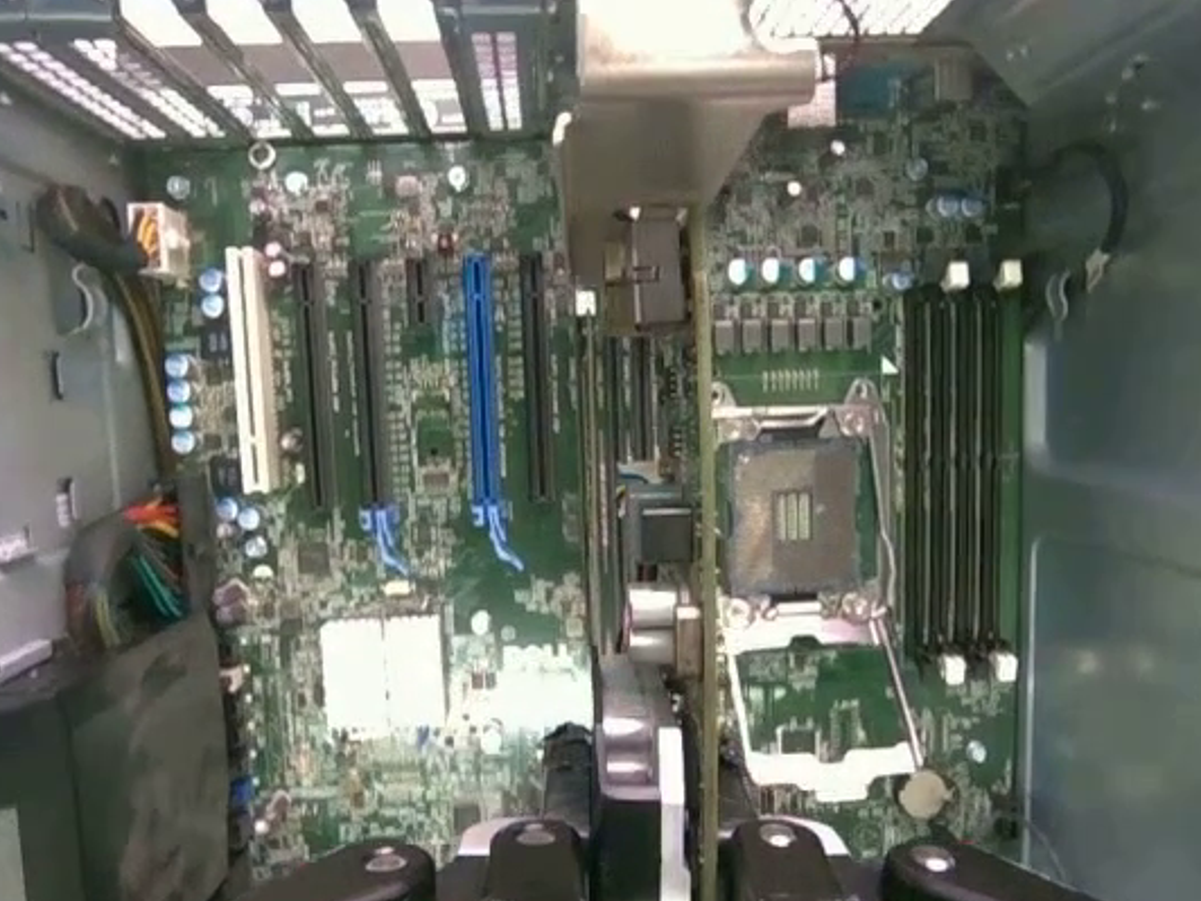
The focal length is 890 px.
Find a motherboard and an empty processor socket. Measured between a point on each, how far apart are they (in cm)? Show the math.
Motherboard: pixel (421, 667), depth ≈ 33.5 cm
Empty processor socket: pixel (800, 509), depth ≈ 34.1 cm
Gap across the image ≈ 15.6 cm
Depth gap = 34.1 - 33.5 = 0.6 cm
Total distance = √(gap across the image² + depth gap²) = √(15.6² + 0.6²) = 15.6 cm
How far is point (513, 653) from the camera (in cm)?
34.0
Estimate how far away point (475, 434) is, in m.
0.32
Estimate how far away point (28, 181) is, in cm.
25.6
